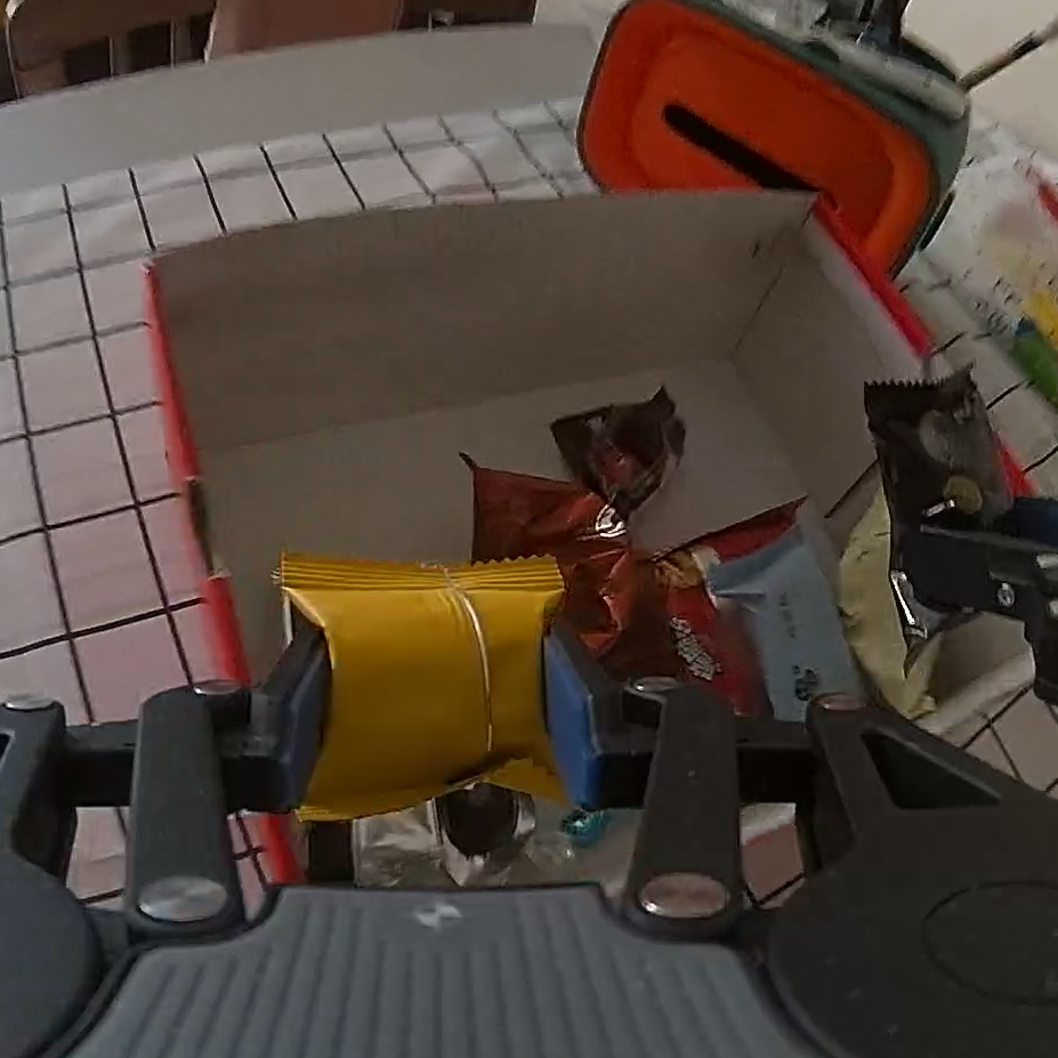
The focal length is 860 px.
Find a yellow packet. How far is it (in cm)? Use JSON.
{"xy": [434, 648], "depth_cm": 13.7}
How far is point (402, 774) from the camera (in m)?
0.134
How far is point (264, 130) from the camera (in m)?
0.473
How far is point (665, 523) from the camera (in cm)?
35.0
